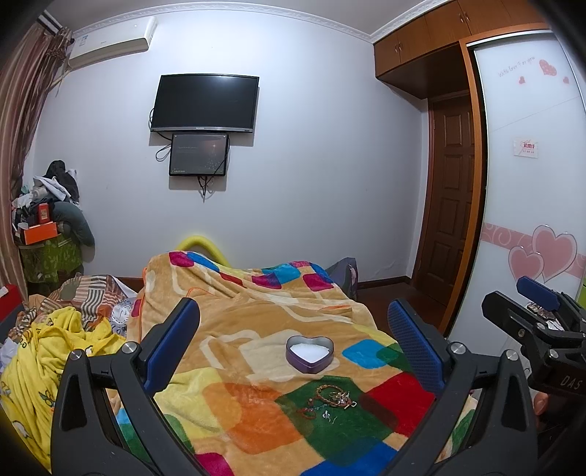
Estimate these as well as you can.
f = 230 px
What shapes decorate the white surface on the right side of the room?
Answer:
It is decorated with pink hearts.
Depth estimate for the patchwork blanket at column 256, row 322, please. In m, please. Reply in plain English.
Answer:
The depth is 0.512 m.
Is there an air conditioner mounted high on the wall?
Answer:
Yes, there is an air conditioner high on the wall at the left.
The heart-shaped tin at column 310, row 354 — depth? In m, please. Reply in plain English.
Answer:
0.415 m from the camera.
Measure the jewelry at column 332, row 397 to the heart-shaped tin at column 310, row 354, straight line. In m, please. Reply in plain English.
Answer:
About 0.117 m, straight-line.
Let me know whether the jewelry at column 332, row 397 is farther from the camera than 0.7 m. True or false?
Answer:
false
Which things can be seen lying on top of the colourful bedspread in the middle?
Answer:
A heart-shaped container and some jewelry
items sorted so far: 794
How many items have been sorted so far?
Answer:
So far, 794 items have been sorted.
